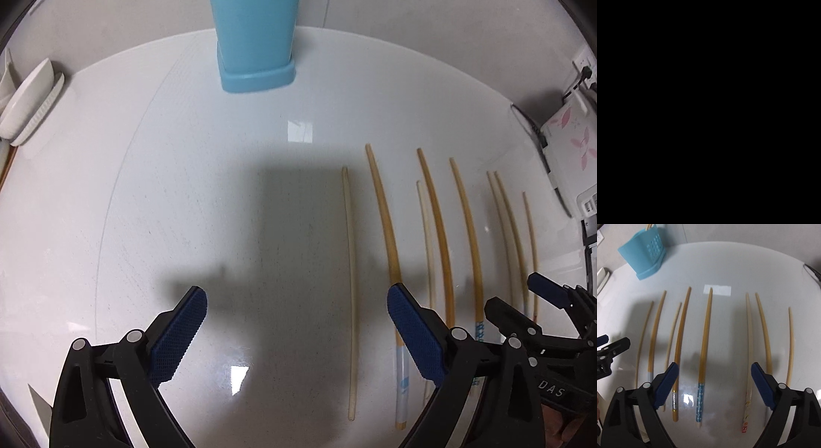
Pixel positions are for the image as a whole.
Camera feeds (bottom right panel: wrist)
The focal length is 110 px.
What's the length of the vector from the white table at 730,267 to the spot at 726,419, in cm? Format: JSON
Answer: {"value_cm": 29.1}
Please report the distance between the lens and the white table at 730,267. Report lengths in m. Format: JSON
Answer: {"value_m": 0.199}
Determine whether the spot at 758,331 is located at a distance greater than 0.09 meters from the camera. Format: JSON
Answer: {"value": true}
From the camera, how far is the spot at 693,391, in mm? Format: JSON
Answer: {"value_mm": 137}
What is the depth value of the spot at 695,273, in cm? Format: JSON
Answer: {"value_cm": 20.2}
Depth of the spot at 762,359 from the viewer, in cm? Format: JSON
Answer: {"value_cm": 13.9}
